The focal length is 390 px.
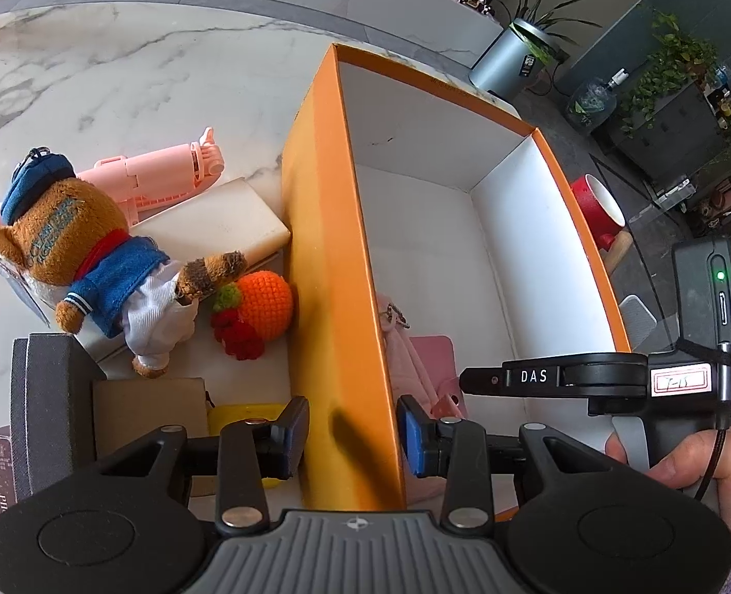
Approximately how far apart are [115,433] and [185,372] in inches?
2.84

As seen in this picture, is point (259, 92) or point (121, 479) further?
point (259, 92)

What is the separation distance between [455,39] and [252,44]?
5.389 feet

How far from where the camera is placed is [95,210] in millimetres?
148

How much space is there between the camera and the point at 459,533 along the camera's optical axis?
0.181 feet

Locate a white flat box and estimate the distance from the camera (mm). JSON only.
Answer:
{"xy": [221, 226], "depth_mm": 234}

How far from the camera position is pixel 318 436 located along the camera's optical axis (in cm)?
18.4

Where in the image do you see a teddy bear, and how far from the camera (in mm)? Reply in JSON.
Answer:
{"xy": [72, 246], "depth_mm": 137}

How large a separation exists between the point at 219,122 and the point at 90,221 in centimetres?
20.5

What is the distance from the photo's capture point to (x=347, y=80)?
26.1 centimetres

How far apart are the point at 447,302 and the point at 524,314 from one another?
80 millimetres

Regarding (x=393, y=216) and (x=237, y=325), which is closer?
(x=237, y=325)

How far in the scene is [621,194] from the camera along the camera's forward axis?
2117mm

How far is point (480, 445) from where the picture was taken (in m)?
0.085

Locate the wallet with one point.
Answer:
(433, 356)

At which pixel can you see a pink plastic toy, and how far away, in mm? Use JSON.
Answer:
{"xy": [160, 174], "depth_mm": 218}

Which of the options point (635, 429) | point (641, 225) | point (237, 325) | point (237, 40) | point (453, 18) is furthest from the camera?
point (641, 225)

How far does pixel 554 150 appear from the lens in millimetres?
1783

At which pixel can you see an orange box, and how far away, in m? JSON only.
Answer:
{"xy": [325, 226], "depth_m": 0.200}

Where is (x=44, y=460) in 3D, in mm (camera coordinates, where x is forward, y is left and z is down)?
(102, 127, 63)

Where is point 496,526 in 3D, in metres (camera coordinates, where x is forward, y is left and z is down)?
(0.057, -0.024, 0.041)

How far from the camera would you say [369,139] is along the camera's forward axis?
32.5 cm
